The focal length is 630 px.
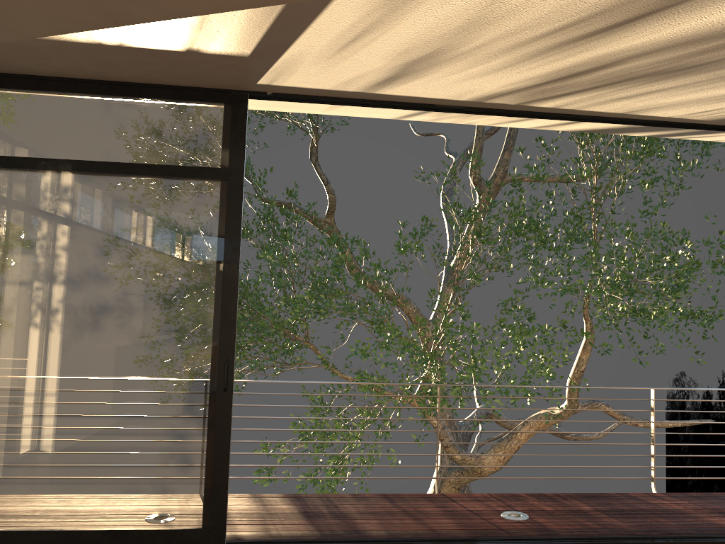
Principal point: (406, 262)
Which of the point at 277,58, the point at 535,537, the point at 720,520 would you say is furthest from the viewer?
the point at 720,520

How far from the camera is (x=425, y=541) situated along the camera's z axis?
3503 mm

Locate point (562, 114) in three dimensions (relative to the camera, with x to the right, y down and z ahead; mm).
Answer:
(929, -880, 3718)

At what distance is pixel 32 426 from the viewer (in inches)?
128

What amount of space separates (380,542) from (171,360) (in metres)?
1.52

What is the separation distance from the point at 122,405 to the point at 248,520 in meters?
1.06

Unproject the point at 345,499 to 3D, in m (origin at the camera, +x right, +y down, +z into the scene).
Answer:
(-0.41, 1.61, 4.25)

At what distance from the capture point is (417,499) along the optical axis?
430 centimetres

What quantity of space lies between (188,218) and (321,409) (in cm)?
533

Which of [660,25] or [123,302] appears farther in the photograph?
[123,302]

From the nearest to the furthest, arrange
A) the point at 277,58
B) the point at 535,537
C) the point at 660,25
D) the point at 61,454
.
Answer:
the point at 660,25 < the point at 277,58 < the point at 61,454 < the point at 535,537

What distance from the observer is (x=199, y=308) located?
3.40m

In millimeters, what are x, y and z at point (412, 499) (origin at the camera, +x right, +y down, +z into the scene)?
(40, 1623, 4298)

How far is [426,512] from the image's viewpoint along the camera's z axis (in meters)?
4.01

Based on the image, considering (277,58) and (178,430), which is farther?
(178,430)

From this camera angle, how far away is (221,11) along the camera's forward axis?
2.12 m

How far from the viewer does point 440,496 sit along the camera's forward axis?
439 centimetres

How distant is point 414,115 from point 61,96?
207cm

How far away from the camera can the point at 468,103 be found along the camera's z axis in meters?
3.54

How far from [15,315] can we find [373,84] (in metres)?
2.23

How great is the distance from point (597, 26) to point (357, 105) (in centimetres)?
184

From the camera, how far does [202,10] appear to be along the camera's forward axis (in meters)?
2.13

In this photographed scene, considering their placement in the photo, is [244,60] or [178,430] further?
[178,430]
